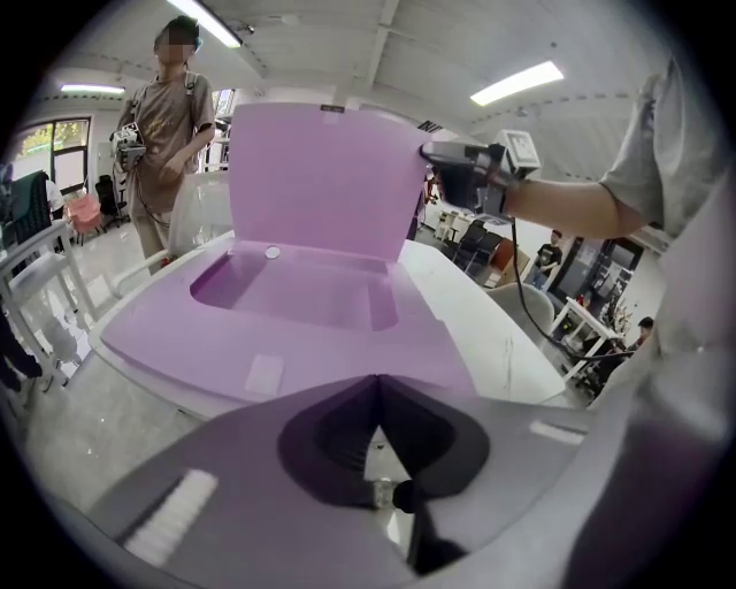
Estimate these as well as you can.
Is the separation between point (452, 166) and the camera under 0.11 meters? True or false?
false

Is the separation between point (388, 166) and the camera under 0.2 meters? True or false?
false

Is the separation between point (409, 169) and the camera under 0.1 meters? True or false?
false

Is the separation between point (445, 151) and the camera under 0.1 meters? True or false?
false

